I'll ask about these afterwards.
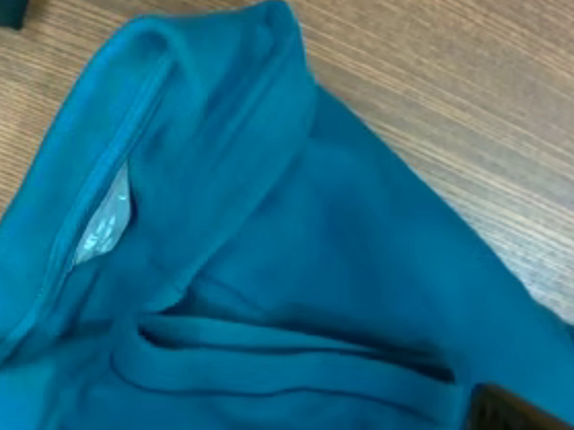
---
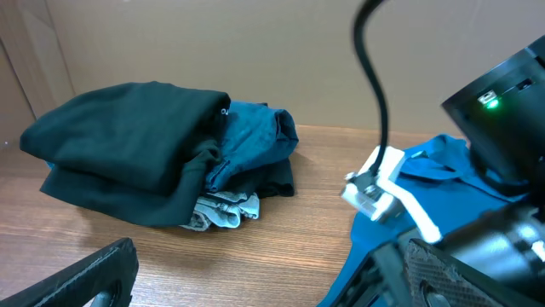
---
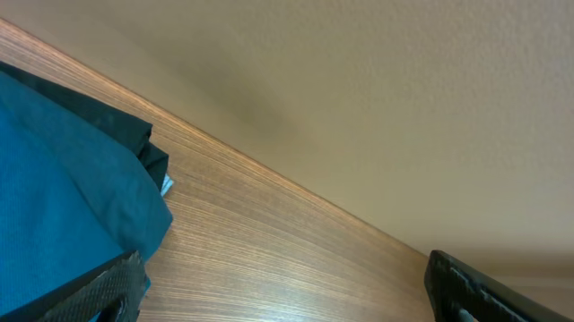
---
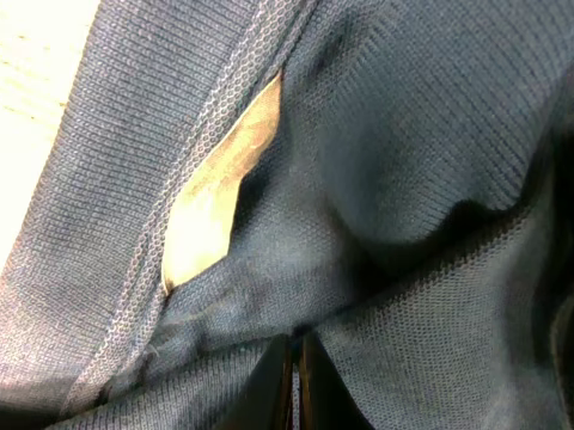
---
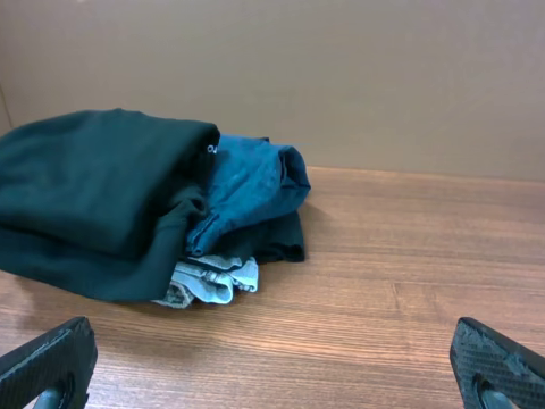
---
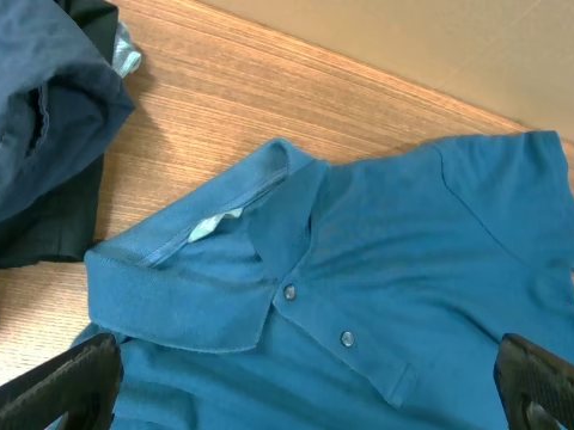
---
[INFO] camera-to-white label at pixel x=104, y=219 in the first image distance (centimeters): 26.2
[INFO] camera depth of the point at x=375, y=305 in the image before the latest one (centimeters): 34.4
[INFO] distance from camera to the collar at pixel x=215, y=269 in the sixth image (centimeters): 29.5
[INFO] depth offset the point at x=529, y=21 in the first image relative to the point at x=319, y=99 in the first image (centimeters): 4.4
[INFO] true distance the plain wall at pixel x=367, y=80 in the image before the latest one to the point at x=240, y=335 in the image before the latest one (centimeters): 40.5
